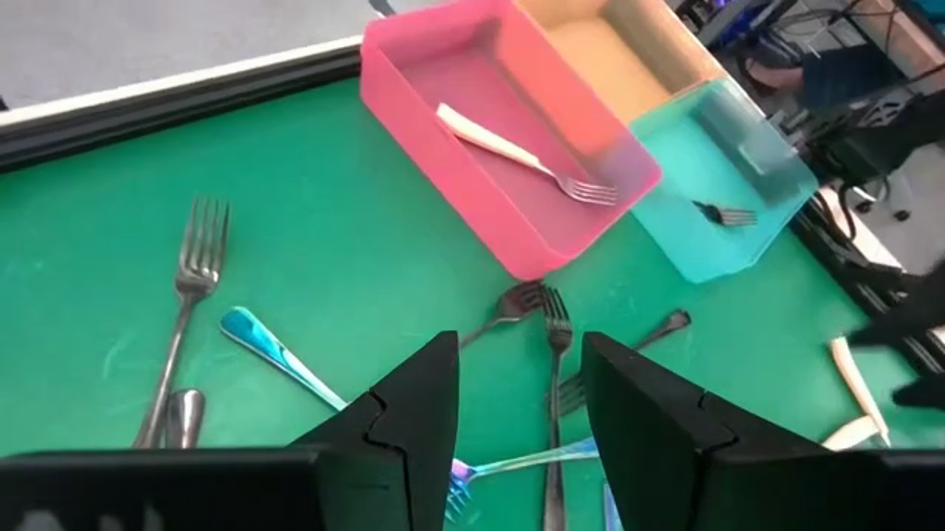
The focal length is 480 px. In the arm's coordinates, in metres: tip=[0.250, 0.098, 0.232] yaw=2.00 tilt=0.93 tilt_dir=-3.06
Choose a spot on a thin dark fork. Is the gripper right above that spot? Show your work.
Thin dark fork: at (204, 233)
Going straight down, the gripper lands at: (338, 465)
Offset right in the picture ≈ -0.110 m
Offset up in the picture ≈ 0.140 m
Picture right, in the arm's axes = (cos(yaw), sin(yaw)) = (cos(2.00), sin(2.00)) = (-0.416, 0.909)
Picture up, in the arm's axes = (-sin(yaw), cos(yaw)) = (-0.909, -0.416)
Move = offset right × picture right + offset up × picture up = -0.110 × (-0.416, 0.909) + 0.140 × (-0.909, -0.416) = (-0.082, -0.158) m
Goal = tip + move = (0.250, 0.098) + (-0.082, -0.158) = (0.168, -0.060) m
Length of the move = √((-0.082)² + (-0.158)²) = 0.178 m
Lined up (within 0.02 m)? 0.178 ≥ 0.02, so no
